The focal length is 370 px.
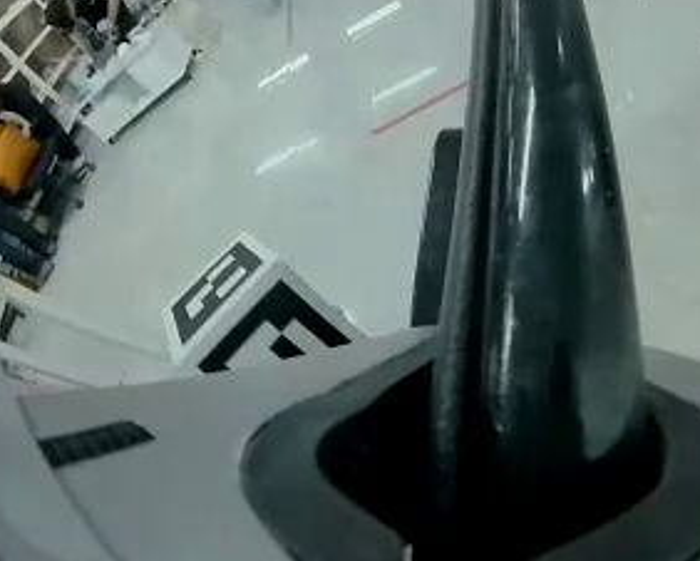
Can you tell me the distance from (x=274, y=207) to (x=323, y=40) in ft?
3.534

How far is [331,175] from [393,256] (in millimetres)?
481

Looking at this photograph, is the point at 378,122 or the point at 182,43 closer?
the point at 378,122

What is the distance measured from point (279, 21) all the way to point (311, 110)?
4.124ft

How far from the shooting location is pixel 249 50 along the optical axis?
2.398 meters

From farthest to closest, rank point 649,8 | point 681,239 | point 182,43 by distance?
point 182,43 → point 649,8 → point 681,239

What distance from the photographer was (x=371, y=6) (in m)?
1.825

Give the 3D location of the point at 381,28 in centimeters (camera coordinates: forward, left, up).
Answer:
(168.1, -7.7, 127.2)

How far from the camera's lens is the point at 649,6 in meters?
0.852

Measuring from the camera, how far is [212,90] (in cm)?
242.3

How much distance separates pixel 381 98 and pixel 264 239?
75.1 centimetres

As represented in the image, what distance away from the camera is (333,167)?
1493 millimetres

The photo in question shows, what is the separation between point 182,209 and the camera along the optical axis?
6.661 feet

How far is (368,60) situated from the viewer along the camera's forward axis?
162.4 cm

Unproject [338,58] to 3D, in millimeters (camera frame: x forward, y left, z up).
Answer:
(1768, 126, 1109)

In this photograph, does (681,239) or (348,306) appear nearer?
(681,239)

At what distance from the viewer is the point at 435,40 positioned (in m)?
1.424

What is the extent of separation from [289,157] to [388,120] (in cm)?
49.8

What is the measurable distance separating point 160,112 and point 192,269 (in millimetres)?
1706

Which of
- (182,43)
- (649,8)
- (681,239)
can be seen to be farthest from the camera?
(182,43)

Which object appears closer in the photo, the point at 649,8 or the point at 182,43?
the point at 649,8

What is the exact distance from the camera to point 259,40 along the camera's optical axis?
2.380m

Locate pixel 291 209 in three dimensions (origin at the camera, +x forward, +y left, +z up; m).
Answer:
(1.553, 0.236, 0.269)
